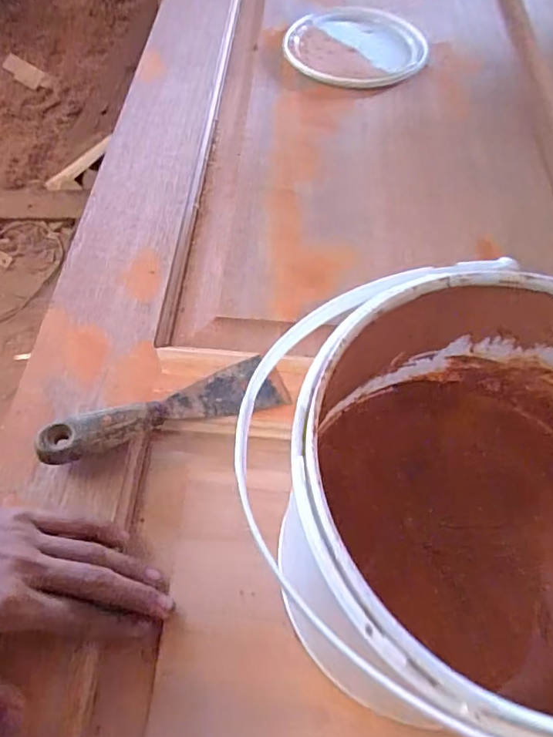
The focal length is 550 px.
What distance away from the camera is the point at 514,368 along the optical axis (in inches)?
12.29

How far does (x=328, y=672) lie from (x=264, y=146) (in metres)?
0.511

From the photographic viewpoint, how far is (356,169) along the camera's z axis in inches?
22.89

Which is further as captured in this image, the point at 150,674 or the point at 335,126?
the point at 335,126

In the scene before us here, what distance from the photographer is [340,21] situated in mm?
732

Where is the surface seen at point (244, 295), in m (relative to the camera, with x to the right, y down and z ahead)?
(-0.030, -0.066, 0.494)

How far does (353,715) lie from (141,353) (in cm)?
28.6

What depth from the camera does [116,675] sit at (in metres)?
0.328

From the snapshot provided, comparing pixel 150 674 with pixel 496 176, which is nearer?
pixel 150 674

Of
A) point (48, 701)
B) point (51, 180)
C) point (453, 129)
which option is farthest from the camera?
point (51, 180)

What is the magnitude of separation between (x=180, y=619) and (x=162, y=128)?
0.491 m

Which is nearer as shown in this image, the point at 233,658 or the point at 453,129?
the point at 233,658

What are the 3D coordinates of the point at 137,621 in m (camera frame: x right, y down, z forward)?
(-0.085, 0.154, 0.337)

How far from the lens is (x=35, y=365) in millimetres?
421

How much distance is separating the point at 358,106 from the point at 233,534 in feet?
1.691

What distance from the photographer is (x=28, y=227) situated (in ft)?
6.050

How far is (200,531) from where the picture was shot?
37.7 cm

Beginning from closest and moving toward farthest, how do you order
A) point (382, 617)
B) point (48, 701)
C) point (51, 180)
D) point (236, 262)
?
point (382, 617) → point (48, 701) → point (236, 262) → point (51, 180)

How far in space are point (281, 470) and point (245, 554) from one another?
64mm

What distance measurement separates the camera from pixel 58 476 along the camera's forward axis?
38.5 centimetres

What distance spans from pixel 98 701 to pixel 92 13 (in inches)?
94.67

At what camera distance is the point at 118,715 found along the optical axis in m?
0.319

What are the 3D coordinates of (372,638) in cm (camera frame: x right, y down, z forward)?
(3.0, 8.5, 17.9)
